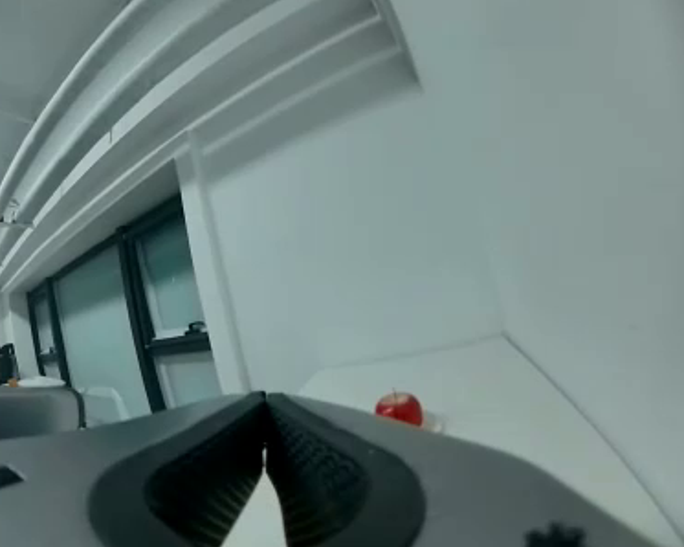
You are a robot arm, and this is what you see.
(1) Report the depth difference of the surface at x=164, y=333 with respect to the surface at x=369, y=11.
Solution: Approx. 63.9 centimeters.
(2) Where along the depth axis is the surface at x=239, y=221, counting from the camera?
Solution: Approx. 100.3 centimeters.
(3) Measure the straight-line distance from the surface at x=164, y=333 to the surface at x=354, y=289.
Solution: Approx. 132.0 centimeters.
